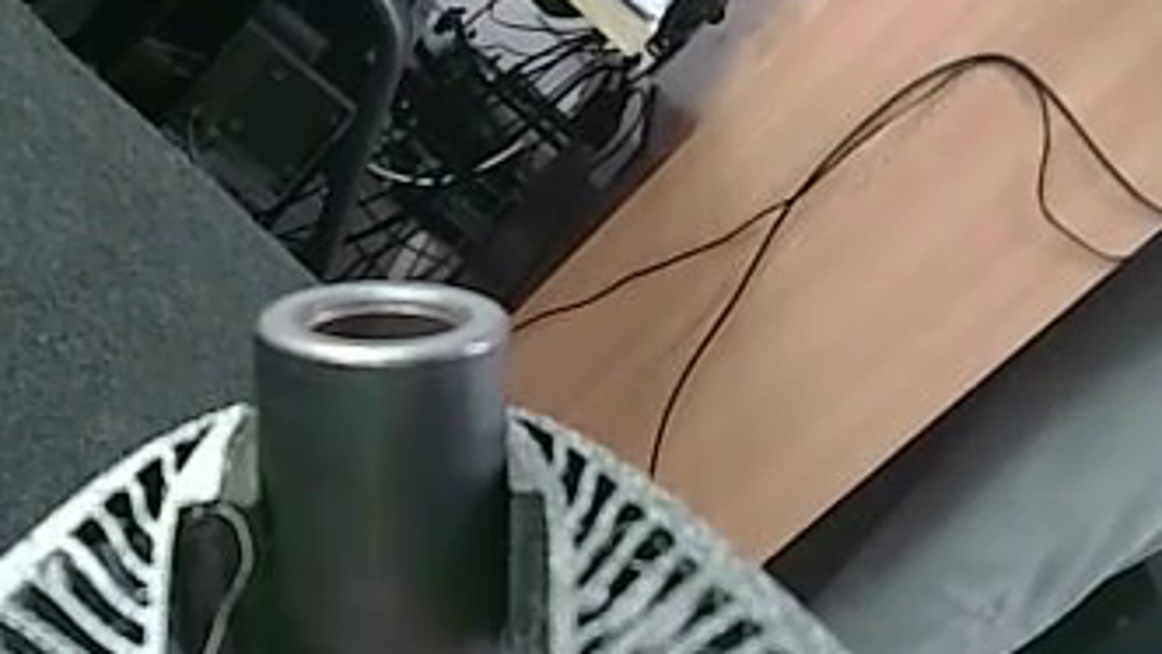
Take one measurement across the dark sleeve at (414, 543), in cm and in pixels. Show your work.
Real size ≈ 2.0 cm
Endpoints: (257, 543), (509, 543)
Apparent size = 509 − 257 = 252 px
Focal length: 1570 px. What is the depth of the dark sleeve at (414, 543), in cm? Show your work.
Distance from the camera = focal length × real size ÷ apparent size = 1570 × 2.0 ÷ 252 = 12.5 cm
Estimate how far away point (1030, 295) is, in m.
1.470
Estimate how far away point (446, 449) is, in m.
0.124
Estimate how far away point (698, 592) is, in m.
0.110
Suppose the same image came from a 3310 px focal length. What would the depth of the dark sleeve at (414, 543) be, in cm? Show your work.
Distance from the camera = focal length × real size ÷ apparent size = 3310 × 2.0 ÷ 252 = 26.3 cm
